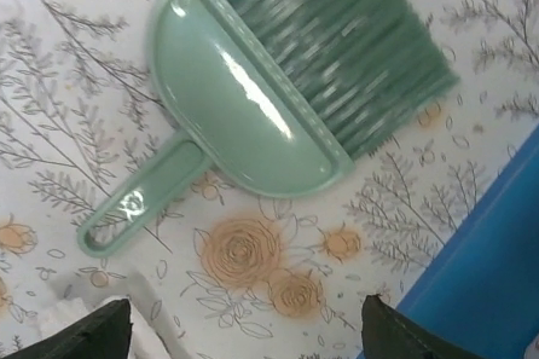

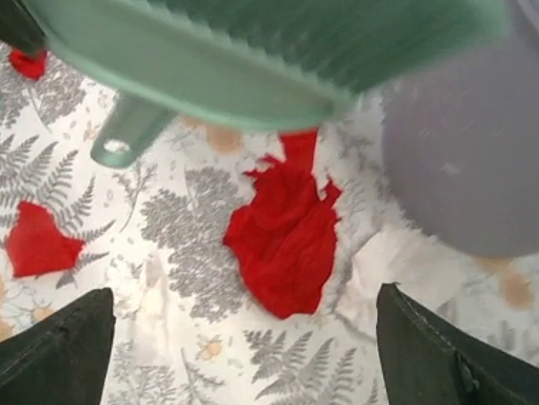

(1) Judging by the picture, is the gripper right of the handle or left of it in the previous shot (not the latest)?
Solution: right
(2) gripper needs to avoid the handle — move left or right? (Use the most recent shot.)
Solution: right
